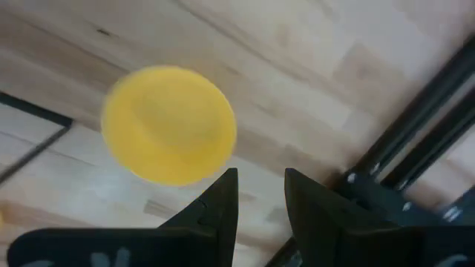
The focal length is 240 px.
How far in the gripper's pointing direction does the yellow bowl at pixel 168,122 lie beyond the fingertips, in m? 0.154 meters or so.
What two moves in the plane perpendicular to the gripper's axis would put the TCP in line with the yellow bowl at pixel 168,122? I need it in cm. The sideways and vertical offset from the gripper's axis to the yellow bowl at pixel 168,122 is 8.6 centimeters to the left and 2.4 centimeters down.
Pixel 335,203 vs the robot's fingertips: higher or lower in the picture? In the picture, pixel 335,203 appears lower than the robot's fingertips.
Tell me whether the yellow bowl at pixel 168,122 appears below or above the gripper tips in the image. The yellow bowl at pixel 168,122 appears above the gripper tips in the image.
